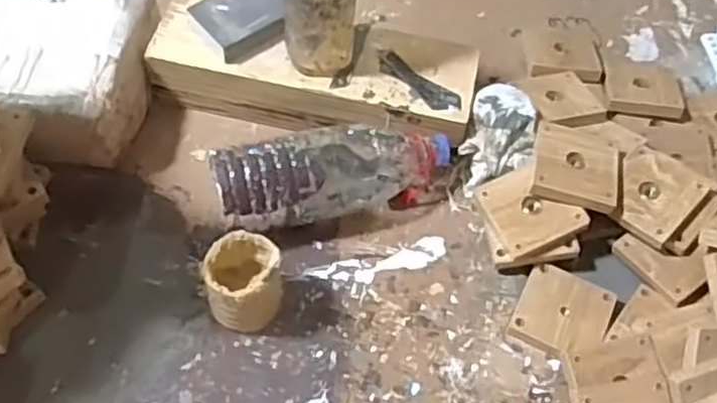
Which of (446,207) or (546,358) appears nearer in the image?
(546,358)

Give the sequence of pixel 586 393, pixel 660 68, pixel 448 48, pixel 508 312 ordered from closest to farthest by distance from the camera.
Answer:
pixel 586 393
pixel 508 312
pixel 448 48
pixel 660 68

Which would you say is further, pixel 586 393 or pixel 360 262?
pixel 360 262

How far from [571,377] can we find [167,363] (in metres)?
0.35

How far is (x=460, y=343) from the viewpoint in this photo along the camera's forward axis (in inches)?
26.00

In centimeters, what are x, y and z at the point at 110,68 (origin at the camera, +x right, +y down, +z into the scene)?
(-24.2, -13.0, 69.0)

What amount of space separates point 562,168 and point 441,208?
0.13 metres

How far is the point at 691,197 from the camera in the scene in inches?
27.08

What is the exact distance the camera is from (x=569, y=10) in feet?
3.03

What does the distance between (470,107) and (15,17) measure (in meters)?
0.47

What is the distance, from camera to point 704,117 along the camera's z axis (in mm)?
826

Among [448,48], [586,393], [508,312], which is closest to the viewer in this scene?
[586,393]

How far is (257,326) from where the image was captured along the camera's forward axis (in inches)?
25.52

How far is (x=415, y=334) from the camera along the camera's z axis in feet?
2.17

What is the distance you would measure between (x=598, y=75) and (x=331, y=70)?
32.1 centimetres

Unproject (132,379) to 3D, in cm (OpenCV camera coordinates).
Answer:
(-19.6, 15.4, 60.8)

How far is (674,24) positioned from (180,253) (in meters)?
0.69

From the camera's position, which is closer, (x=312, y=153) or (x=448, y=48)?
(x=312, y=153)

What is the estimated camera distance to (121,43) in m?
0.71

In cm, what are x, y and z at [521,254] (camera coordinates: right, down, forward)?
(15.6, 5.1, 67.7)

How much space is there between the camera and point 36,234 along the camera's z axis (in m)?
0.68

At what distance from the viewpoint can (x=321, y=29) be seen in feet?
2.22

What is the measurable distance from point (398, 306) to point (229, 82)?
294mm
